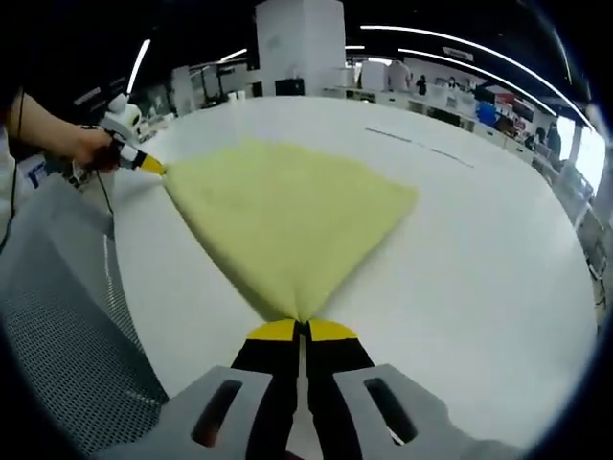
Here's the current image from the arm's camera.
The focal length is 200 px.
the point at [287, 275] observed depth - 153 millimeters
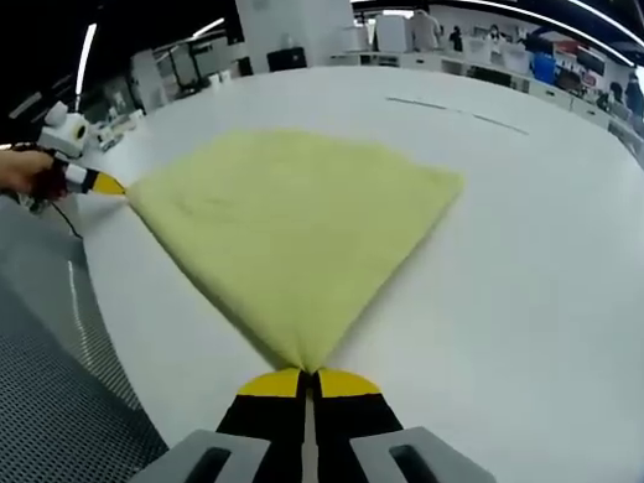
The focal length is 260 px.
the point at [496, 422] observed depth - 81 millimeters
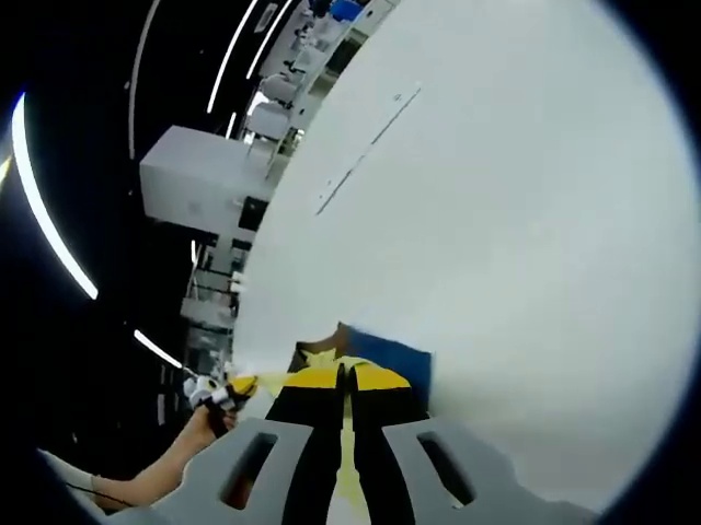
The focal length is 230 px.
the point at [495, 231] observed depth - 129 millimeters
